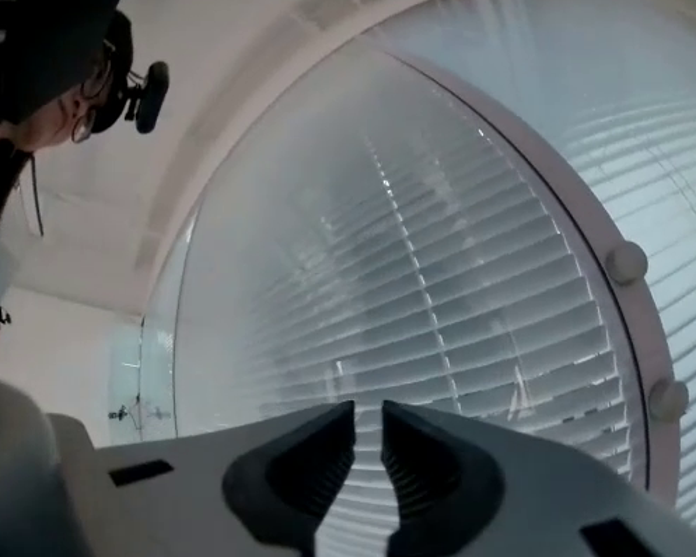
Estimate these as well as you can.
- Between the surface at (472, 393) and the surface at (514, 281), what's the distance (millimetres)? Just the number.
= 111
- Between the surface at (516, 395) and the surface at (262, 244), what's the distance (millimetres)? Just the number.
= 470
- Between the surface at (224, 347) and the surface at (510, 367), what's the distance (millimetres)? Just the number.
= 502
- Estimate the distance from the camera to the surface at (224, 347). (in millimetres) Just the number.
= 420
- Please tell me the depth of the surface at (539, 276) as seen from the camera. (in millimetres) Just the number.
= 148
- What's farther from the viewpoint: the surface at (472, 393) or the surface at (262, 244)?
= surface at (262, 244)
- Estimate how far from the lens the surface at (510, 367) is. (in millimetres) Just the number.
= 141
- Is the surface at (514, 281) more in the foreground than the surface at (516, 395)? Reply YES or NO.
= NO.
